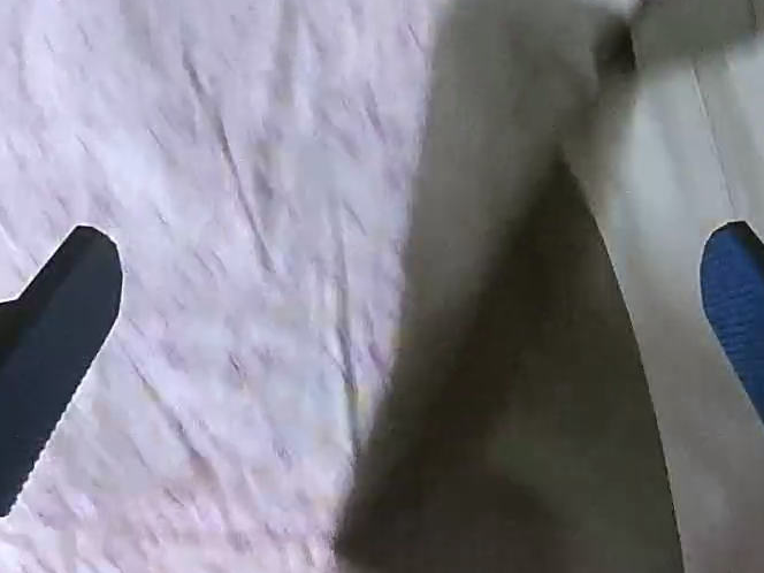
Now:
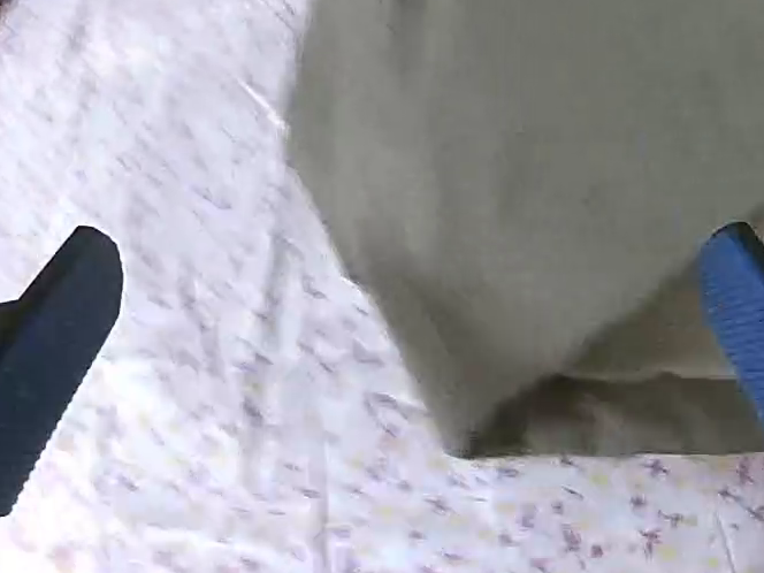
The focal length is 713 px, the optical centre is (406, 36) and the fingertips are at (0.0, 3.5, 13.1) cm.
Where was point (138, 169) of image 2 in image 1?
out of view
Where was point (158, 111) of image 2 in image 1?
out of view
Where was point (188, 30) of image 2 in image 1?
out of view
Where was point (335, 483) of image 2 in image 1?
[357, 268]
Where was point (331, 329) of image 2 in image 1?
[348, 98]
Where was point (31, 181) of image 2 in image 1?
out of view
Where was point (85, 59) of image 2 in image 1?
out of view
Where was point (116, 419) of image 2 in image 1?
[113, 200]
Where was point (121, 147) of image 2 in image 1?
out of view
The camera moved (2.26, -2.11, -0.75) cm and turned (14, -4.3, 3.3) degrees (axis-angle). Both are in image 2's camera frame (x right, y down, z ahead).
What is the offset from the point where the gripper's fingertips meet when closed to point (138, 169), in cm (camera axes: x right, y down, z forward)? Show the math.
In image 1: out of view, so can't triangulate
Depth by eye ~ 26.4 cm
Right of the camera ~ -10.6 cm
Down from the camera ~ 5.3 cm
From the fingertips = (right, down, depth) - fingertips = (-10.6, 5.3, 26.4) - (0.0, 3.5, 13.1) = (-10.6, 1.8, 13.3) cm
Between the fingers? no
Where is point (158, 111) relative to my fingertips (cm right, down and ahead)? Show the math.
In image 1: out of view, so can't triangulate
Depth by eye ~ 28.9 cm
Right of the camera ~ -10.6 cm
Down from the camera ~ 3.2 cm
From the fingertips = (right, down, depth) - fingertips = (-10.6, 3.2, 28.9) - (0.0, 3.5, 13.1) = (-10.6, -0.3, 15.8) cm
Between the fingers? no
